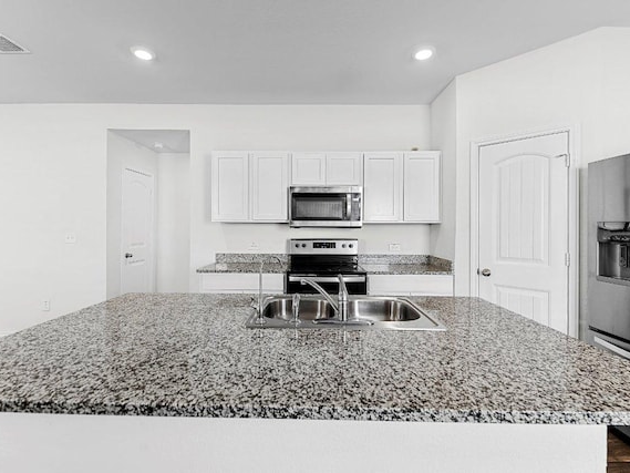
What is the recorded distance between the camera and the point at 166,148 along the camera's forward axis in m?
5.07

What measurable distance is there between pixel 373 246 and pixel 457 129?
57.0 inches

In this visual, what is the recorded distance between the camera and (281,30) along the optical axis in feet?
8.61

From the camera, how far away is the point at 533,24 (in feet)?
8.52

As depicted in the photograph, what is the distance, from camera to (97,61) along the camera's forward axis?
3066 millimetres

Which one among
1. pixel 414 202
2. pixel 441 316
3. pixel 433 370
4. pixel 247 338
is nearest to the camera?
pixel 433 370

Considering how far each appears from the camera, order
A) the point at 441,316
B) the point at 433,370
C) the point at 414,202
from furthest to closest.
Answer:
the point at 414,202
the point at 441,316
the point at 433,370

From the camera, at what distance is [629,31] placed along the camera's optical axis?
2.74 metres

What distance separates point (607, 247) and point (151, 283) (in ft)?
16.3

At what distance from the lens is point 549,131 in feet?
9.58

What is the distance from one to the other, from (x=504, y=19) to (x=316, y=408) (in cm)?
274

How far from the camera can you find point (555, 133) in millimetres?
2897

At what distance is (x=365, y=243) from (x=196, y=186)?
195 cm

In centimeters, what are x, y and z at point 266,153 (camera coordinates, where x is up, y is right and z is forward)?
(83, -49, 380)

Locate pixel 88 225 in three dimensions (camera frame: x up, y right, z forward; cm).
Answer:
(12, -250, 415)

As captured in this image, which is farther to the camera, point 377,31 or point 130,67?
point 130,67

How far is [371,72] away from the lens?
10.9ft

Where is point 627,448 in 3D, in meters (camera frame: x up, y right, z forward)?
(-1.20, 1.76, 2.22)

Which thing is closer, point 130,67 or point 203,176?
point 130,67

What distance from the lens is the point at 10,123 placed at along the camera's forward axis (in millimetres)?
4098

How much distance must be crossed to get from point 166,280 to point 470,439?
200 inches

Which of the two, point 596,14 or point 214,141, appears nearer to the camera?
point 596,14

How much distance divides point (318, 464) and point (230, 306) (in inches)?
37.0
